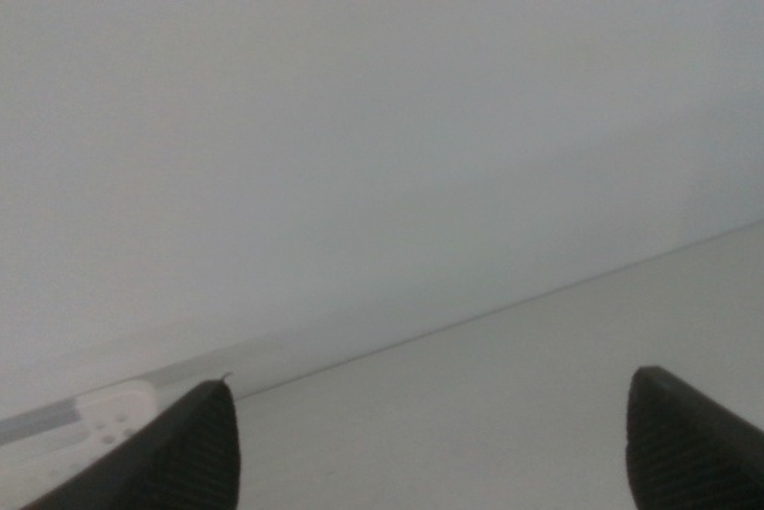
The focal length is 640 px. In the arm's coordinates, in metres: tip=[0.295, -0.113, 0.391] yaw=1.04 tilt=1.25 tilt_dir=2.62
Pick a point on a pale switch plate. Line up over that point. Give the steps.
Pale switch plate: at (68, 422)
Going straight down, the gripper lands: below the image
Gap right in the image ≈ -0.265 m
Gap up in the image ≈ 0.212 m
Image right, in the arm's axes = (cos(yaw), sin(yaw)) = (cos(1.04), sin(1.04)) = (0.506, 0.862)
Image up, in the arm's axes = (-sin(yaw), cos(yaw)) = (-0.862, 0.506)
Move = gap right × image right + gap up × image up = -0.265 × (0.506, 0.862) + 0.212 × (-0.862, 0.506) = (-0.317, -0.121) m
New position = tip + move = (0.295, -0.113) + (-0.317, -0.121) = (-0.022, -0.234) m
Length of the move = √((-0.317)² + (-0.121)²) = 0.339 m
Lined up already (within 0.02 m)? 0.339 ≥ 0.02, so no
